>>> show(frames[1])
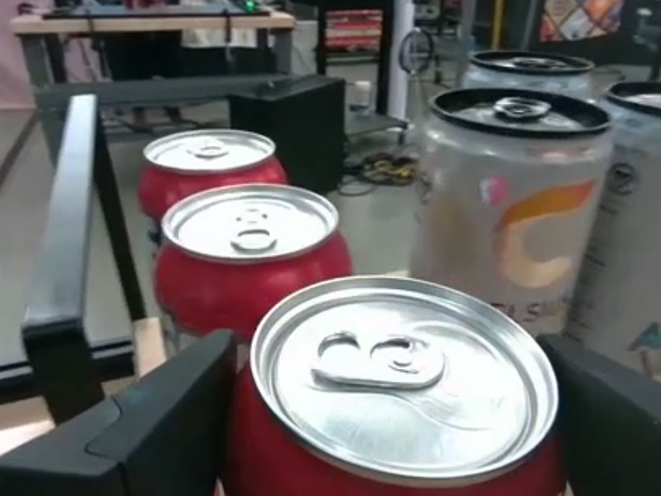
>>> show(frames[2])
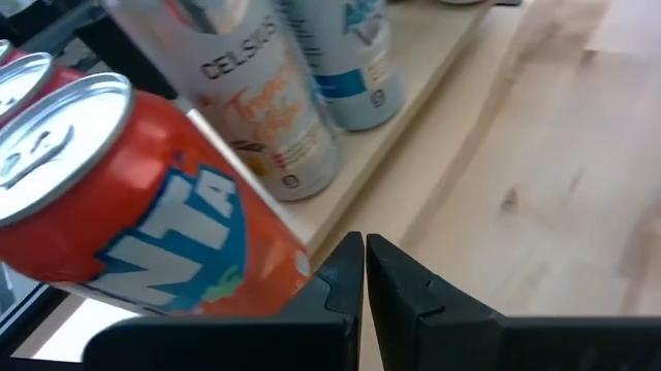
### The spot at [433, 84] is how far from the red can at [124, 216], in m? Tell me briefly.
Around 0.215 meters.

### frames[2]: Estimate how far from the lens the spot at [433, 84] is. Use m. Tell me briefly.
The camera is 0.241 meters from the spot at [433, 84].

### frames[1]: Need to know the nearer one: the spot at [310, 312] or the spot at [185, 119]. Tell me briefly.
Looks like the spot at [310, 312].

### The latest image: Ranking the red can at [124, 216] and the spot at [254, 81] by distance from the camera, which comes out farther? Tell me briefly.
The spot at [254, 81] is more distant.

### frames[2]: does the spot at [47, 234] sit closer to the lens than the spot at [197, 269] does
Yes.

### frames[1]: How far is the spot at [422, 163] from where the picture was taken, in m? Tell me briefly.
About 0.165 meters.

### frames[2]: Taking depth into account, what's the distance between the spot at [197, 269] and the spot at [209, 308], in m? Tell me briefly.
It's about 0.020 meters.

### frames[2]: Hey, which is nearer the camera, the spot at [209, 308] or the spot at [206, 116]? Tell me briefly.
The spot at [209, 308] is in front.

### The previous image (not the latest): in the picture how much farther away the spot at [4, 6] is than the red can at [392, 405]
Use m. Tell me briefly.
The spot at [4, 6] is farther by 3.488 meters.

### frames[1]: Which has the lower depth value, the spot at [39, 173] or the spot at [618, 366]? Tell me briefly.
Closer: the spot at [618, 366]

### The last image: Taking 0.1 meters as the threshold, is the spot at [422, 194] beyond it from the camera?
Yes.

